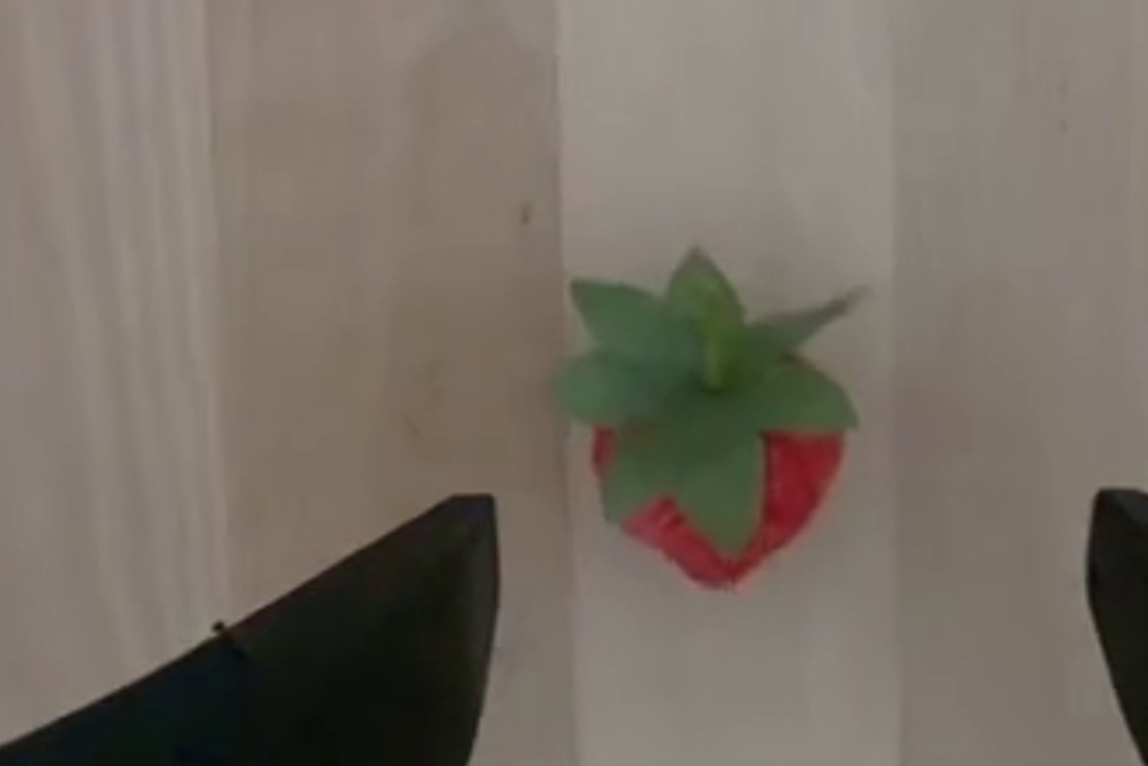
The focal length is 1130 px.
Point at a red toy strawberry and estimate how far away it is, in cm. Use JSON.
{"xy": [719, 421], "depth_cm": 14.0}
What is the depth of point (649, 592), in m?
0.16
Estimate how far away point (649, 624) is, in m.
0.16
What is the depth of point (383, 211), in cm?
15.6
